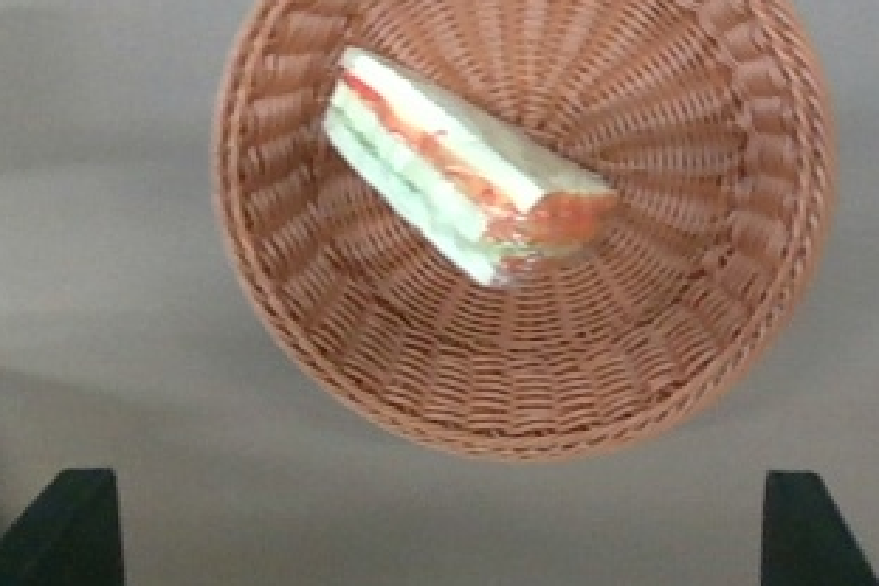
Prompt: Would a photo of the basket located at (595,54) taken from the same distance as one of the sandwich show it smaller?
Response: No.

Prompt: Two boxes are each made to snugly fit one item, the sandwich or the basket located at (595,54). Which box is made for the basket located at (595,54), the bigger box or the smaller box?
Response: The bigger box.

Prompt: Would nudging the camera rightward bring the basket located at (595,54) closer to the middle of the view?
Response: Yes.

